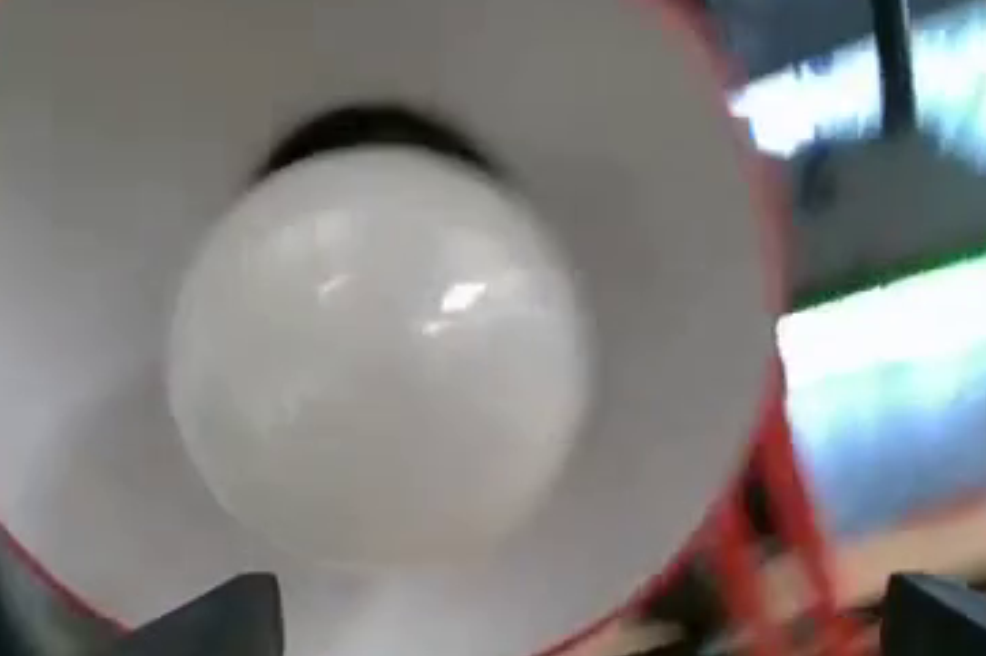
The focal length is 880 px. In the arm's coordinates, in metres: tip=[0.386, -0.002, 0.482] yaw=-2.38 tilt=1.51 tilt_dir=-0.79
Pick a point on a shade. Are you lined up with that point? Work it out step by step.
Shade: at (706, 265)
Spot straight below the gripper: below the image
Offset right in the image ~ 0.034 m
Offset up in the image ~ 0.074 m
Image right, in the arm's axes = (cos(yaw), sin(yaw)) = (cos(-2.38), sin(-2.38)) = (-0.724, -0.690)
Image up, in the arm's axes = (-sin(yaw), cos(yaw)) = (0.690, -0.724)
Move = offset right * image right + offset up * image up = 0.034 * (-0.724, -0.690) + 0.074 * (0.690, -0.724) = (0.026, -0.077) m
New position = tip + move = (0.386, -0.002) + (0.026, -0.077) = (0.412, -0.079) m
Length of the move = sqrt(0.026**2 + (-0.077)**2) = 0.081 m
Lined up (within 0.02 m)? 0.081 >= 0.02, so no
